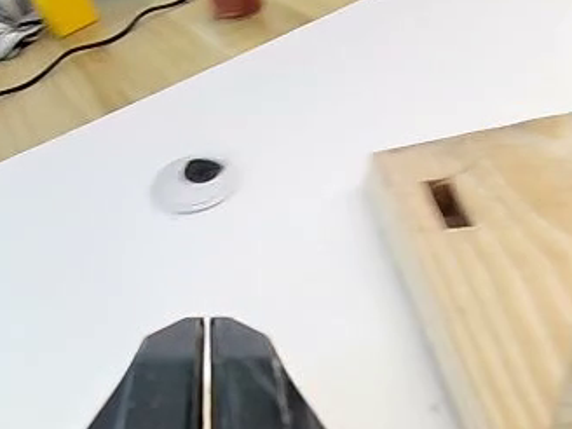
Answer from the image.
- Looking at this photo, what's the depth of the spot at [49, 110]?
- around 48.0 centimeters
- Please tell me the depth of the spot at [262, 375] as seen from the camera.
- around 7.1 centimeters
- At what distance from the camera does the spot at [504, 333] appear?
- around 21.9 centimeters
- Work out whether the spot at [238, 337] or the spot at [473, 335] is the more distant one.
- the spot at [473, 335]
